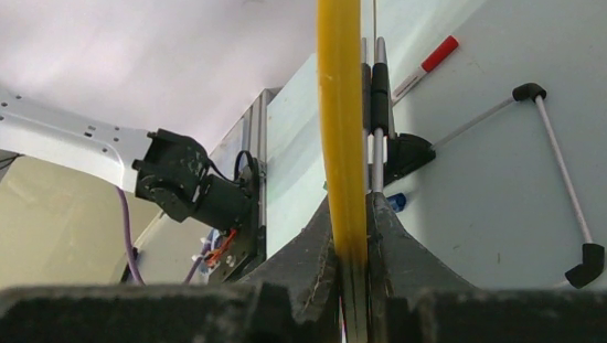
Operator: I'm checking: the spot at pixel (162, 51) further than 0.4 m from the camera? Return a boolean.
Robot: true
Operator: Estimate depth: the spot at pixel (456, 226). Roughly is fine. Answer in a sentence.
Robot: The spot at pixel (456, 226) lies at roughly 0.33 m from the camera.
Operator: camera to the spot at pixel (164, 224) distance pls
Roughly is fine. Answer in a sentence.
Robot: Along the camera's viewing axis, the spot at pixel (164, 224) is 0.99 m out.
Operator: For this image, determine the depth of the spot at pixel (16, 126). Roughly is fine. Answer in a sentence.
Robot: The camera sees the spot at pixel (16, 126) at a depth of 0.54 m.
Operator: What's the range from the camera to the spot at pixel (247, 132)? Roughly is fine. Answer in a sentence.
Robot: Judging by eye, the spot at pixel (247, 132) is 0.83 m from the camera.
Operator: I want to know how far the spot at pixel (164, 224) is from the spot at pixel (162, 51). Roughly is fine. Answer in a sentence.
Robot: The spot at pixel (162, 51) lies at a distance from the spot at pixel (164, 224) of about 0.35 m.
